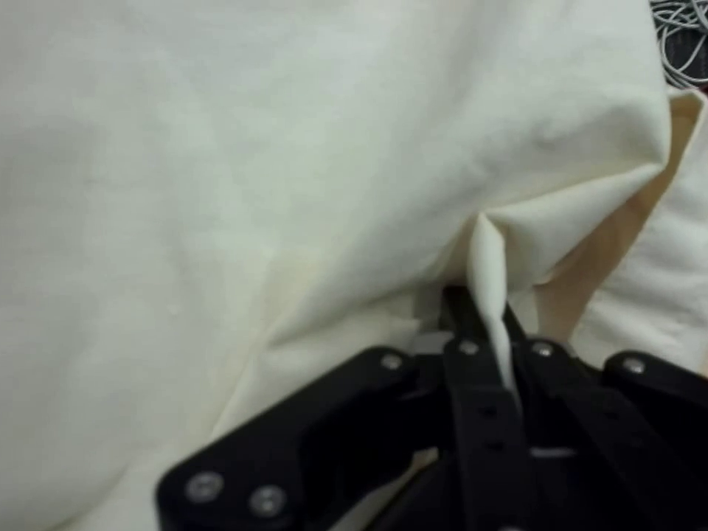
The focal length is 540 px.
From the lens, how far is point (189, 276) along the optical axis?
0.598 feet

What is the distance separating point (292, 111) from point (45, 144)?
84 millimetres

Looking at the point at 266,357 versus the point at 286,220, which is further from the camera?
the point at 286,220

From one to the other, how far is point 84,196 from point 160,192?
0.025m

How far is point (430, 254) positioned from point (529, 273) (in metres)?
0.032

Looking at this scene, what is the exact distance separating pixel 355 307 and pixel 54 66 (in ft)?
0.449

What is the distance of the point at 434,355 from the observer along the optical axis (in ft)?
0.433

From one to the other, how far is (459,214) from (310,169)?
2.19 inches

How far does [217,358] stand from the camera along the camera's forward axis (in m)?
0.176

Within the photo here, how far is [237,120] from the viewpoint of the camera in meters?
0.192

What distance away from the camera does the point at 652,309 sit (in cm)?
16.5

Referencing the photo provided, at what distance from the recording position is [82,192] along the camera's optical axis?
7.42 inches

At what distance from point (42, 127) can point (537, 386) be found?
180 mm

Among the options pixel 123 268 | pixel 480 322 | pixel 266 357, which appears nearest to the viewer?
pixel 480 322

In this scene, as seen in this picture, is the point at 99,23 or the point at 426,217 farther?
the point at 99,23

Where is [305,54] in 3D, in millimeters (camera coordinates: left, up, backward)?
(17, 76, -195)

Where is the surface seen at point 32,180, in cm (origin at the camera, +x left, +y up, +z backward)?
(10.8, 2.9, -18.9)

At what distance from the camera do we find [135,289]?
182 mm

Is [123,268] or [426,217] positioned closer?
[426,217]

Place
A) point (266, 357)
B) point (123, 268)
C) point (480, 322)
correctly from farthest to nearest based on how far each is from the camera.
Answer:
point (123, 268) → point (266, 357) → point (480, 322)

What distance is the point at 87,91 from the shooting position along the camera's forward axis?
0.638ft

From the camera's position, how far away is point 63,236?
7.32 inches

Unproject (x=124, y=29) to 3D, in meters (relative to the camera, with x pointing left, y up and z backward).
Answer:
(0.081, 0.084, -0.196)
